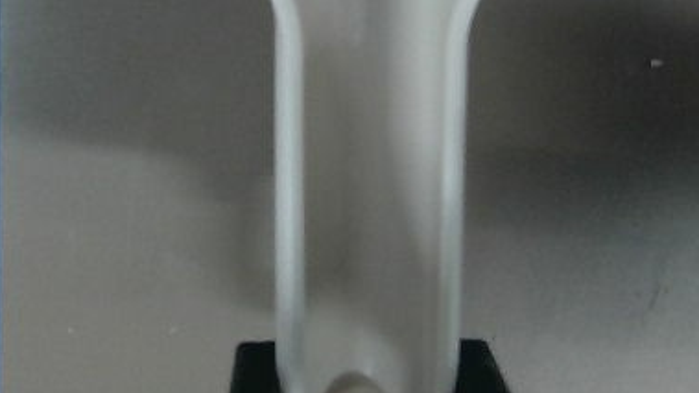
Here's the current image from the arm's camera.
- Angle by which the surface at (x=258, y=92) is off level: 0°
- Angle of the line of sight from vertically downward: 22°
